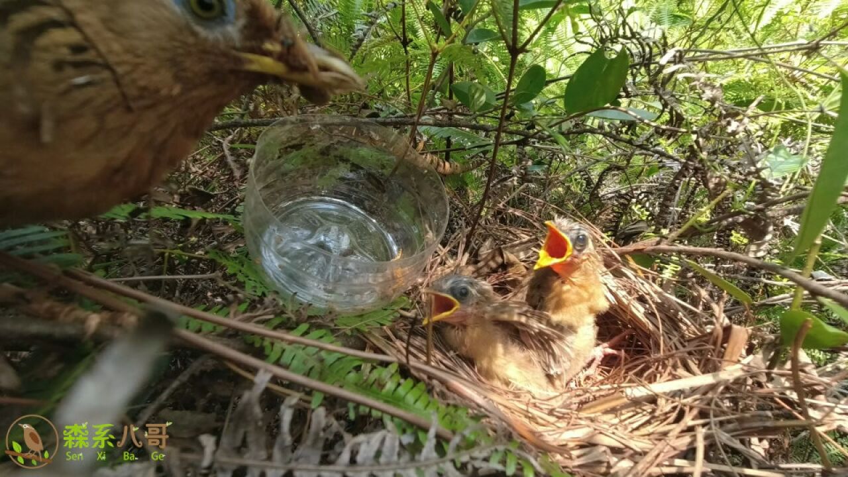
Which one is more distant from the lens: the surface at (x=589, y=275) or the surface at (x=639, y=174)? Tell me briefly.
I think the surface at (x=639, y=174).
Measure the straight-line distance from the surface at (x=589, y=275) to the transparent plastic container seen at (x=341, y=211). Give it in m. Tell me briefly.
Around 0.113 m, point to point.
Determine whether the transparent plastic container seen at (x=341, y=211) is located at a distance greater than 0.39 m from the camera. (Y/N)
N
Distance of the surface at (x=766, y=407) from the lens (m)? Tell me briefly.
Looks like 0.182 m.
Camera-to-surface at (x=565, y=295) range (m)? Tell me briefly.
The surface at (x=565, y=295) sits about 0.244 m away.
